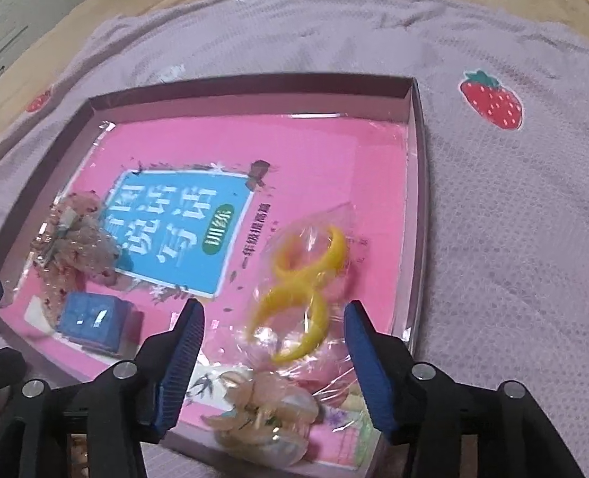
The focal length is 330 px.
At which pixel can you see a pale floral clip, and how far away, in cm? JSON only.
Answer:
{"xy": [271, 414], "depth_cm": 11.8}

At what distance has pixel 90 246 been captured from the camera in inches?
7.03

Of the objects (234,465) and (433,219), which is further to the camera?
(433,219)

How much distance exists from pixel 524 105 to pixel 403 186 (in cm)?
14.5

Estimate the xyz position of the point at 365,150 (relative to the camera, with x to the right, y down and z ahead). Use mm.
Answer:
(47, -58, 207)

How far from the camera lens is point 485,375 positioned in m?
0.13

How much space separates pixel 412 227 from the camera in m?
0.15

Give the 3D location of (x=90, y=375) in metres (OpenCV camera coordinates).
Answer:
(-0.123, 0.086, 0.159)

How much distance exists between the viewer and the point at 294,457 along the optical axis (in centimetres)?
11.0

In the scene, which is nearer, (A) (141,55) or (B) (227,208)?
(B) (227,208)

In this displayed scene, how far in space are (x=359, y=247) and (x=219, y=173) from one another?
0.11 metres

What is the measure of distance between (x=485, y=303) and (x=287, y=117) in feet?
0.61

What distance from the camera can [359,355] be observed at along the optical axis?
9.8 centimetres

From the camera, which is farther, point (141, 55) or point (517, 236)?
point (141, 55)

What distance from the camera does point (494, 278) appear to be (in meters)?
0.15

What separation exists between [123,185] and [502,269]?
270 mm

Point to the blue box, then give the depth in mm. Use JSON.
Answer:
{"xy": [94, 319], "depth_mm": 152}

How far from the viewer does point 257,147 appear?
0.22 metres

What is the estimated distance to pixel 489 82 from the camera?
219 mm
